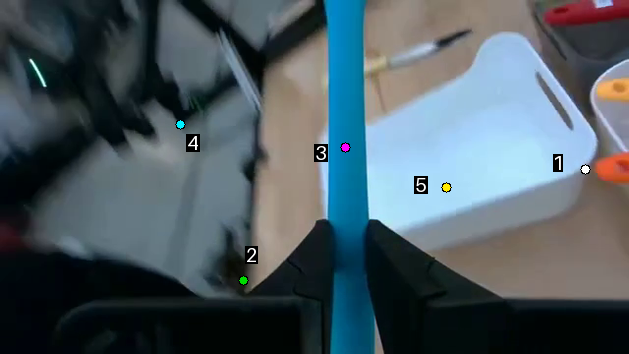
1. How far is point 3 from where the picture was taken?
approximately 10.2 centimetres
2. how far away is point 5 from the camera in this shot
approximately 31.4 centimetres
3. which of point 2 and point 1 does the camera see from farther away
point 2
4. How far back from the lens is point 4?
approximately 77.3 centimetres
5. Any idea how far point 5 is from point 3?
approximately 24.4 centimetres
